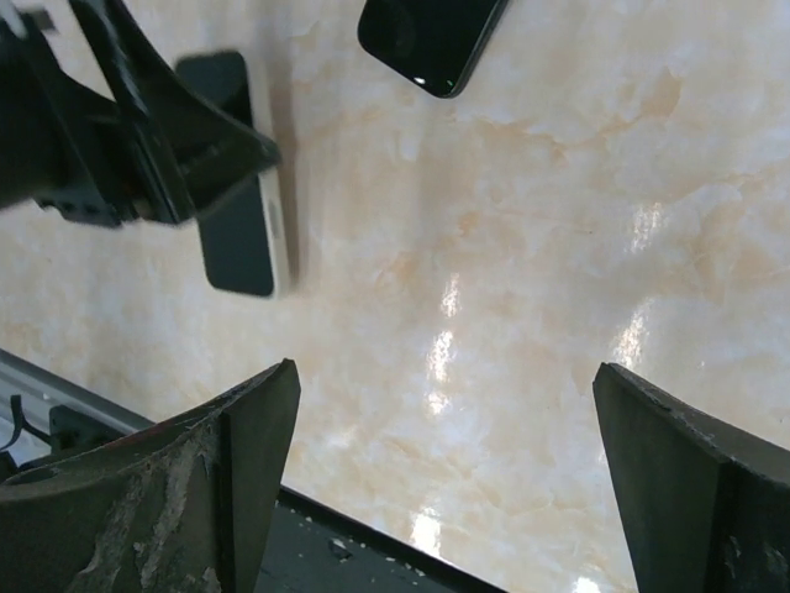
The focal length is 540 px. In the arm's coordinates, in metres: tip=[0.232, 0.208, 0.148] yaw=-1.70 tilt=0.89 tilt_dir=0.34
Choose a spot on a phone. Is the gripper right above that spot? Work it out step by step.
Phone: pixel (426, 36)
Going straight down, the gripper lands at: (582, 318)
Gap right in the picture ≈ -0.082 m
Gap up in the picture ≈ 0.145 m
Picture right, in the arm's axes = (cos(yaw), sin(yaw)) = (cos(-1.70), sin(-1.70)) = (-0.129, -0.992)
Picture up, in the arm's axes = (-sin(yaw), cos(yaw)) = (0.992, -0.129)
Move = gap right × picture right + gap up × picture up = -0.082 × (-0.129, -0.992) + 0.145 × (0.992, -0.129) = (0.154, 0.063) m
Target = tip + move = (0.232, 0.208) + (0.154, 0.063) = (0.386, 0.271) m
Length of the move = √(0.154² + 0.063²) = 0.166 m
Lined up (within 0.02 m)? 0.166 ≥ 0.02, so no
